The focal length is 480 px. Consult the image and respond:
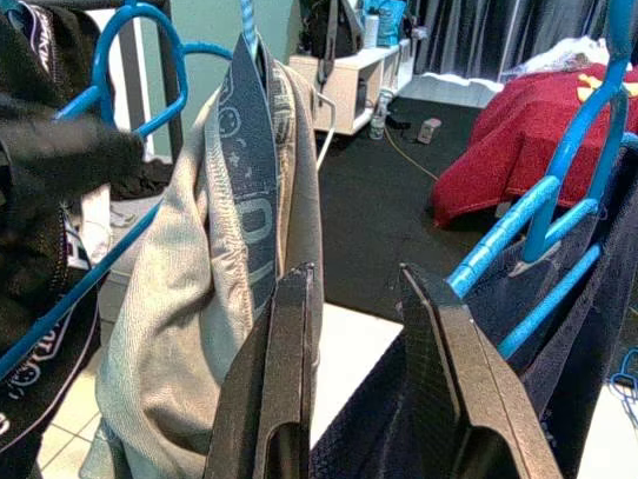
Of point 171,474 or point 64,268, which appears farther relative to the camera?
point 64,268

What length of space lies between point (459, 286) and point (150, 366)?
0.095 m

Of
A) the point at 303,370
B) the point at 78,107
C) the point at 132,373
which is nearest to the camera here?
the point at 303,370

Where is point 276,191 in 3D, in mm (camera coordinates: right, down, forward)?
(-16, -19, 181)

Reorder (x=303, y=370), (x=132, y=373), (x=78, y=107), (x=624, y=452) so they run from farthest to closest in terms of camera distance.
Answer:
(x=624, y=452)
(x=78, y=107)
(x=132, y=373)
(x=303, y=370)

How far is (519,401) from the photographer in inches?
2.83

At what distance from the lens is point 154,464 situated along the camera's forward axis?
0.139 m

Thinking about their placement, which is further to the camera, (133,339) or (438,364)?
(133,339)

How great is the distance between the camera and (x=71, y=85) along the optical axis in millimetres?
265

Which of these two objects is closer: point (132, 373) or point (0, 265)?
point (132, 373)

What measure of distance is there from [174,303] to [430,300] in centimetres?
9.4

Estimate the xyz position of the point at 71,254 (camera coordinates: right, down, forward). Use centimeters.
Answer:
(-13.7, 0.8, 26.0)

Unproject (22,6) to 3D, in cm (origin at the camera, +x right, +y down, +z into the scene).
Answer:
(-15.5, -12.2, 23.9)

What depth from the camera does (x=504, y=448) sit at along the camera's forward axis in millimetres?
66

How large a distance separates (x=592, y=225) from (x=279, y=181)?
0.398 ft

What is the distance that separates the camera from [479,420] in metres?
0.069

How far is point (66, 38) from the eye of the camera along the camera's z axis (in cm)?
26.2

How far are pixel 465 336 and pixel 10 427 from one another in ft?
0.882

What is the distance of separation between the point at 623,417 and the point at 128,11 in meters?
1.129

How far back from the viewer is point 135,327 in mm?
144

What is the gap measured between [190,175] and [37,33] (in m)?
0.148

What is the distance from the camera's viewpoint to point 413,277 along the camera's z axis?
99mm

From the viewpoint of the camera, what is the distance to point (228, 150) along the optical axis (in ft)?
0.588
